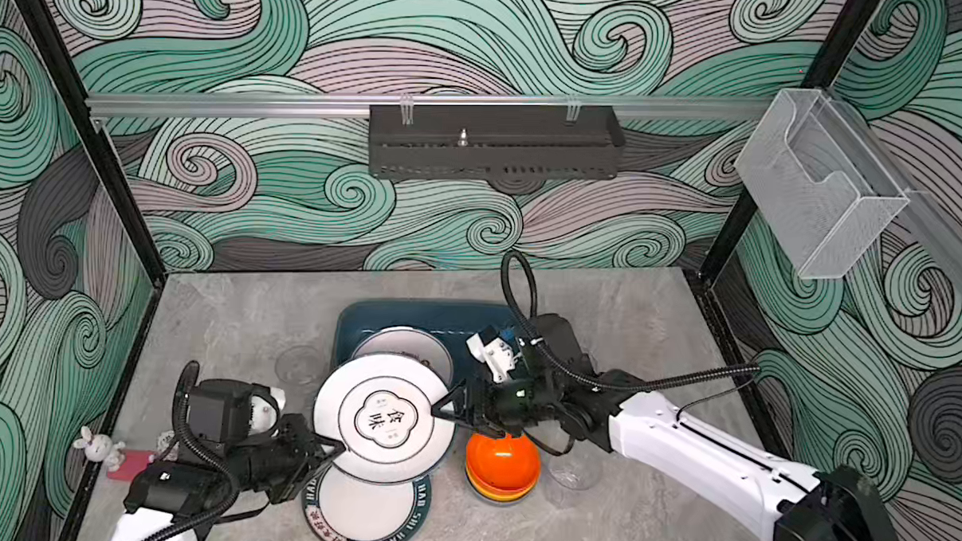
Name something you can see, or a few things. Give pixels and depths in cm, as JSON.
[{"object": "yellow middle bowl", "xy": [495, 496], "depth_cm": 86.2}]
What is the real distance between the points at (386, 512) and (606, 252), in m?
0.745
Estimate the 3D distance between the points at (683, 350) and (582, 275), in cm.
26.1
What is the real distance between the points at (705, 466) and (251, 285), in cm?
95.9
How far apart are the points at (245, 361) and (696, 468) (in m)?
0.810
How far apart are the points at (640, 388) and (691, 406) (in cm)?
6.0
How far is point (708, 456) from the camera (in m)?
0.519
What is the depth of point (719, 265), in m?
1.245
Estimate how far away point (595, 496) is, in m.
0.918
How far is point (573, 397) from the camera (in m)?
0.629
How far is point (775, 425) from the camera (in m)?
1.067
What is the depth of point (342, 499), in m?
0.903
